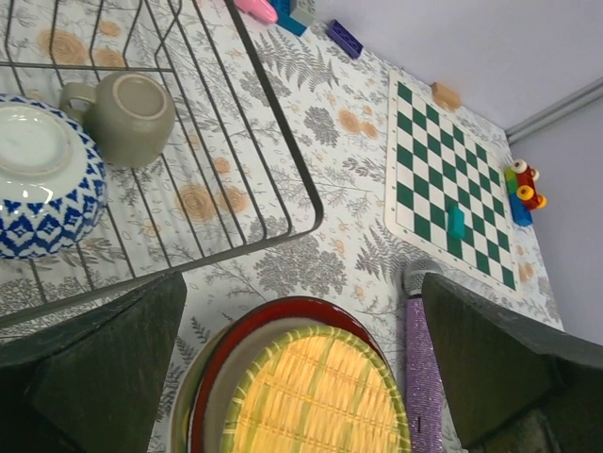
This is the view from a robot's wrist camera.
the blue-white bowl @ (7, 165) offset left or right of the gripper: left 17.2 centimeters
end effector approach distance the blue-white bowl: 9.6 centimeters
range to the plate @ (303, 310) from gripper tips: 20.3 centimeters
